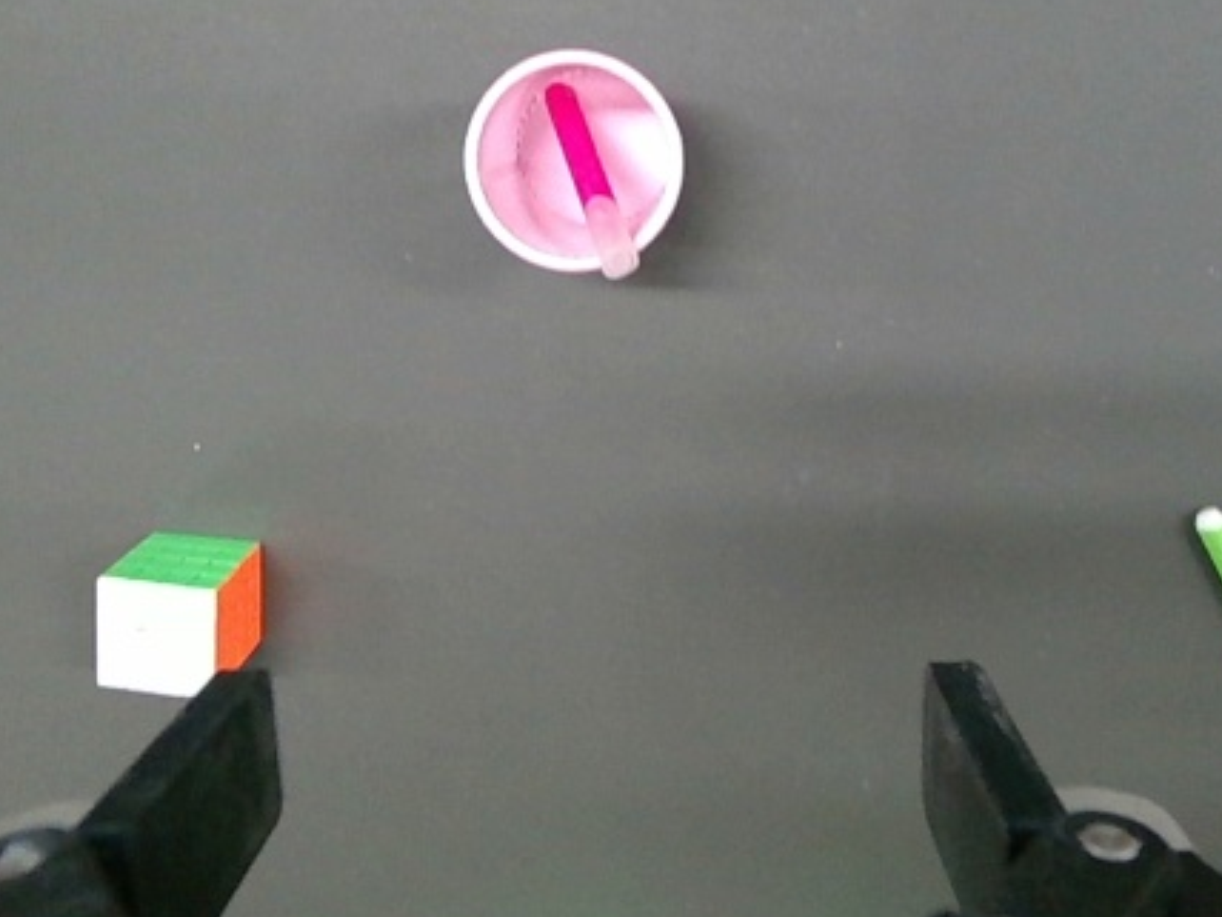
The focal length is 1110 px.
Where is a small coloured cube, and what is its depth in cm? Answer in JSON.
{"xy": [181, 607], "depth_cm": 54.9}
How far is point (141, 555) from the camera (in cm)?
57.6
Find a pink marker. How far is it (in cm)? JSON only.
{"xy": [603, 221], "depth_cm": 46.1}
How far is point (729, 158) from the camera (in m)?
0.550
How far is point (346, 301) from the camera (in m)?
0.573
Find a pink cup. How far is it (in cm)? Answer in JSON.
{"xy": [523, 192], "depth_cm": 51.5}
